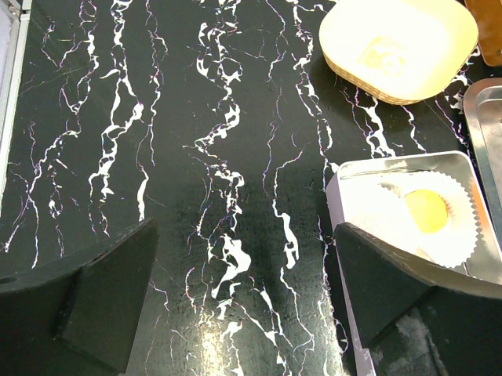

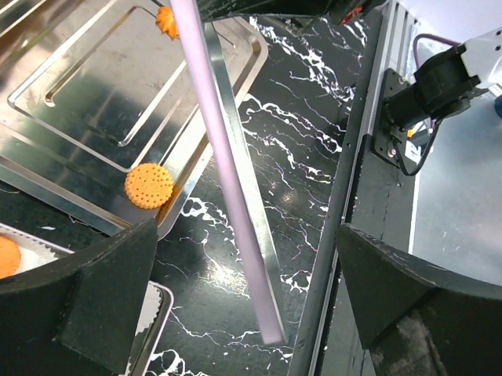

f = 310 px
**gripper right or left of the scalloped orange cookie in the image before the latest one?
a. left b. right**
a

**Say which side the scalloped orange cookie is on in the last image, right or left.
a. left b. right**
a

